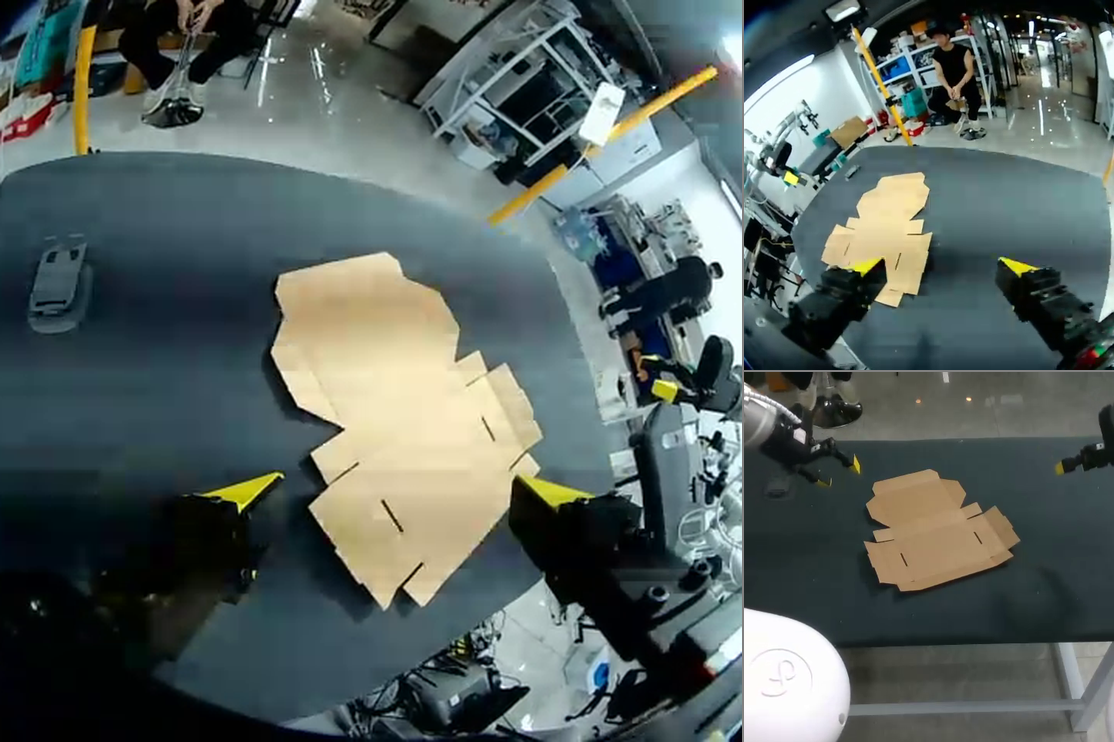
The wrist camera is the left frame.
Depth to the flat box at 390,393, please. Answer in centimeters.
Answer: 36.6 centimetres
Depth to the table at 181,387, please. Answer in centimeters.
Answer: 26.0 centimetres
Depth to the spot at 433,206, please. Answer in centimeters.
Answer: 54.3 centimetres
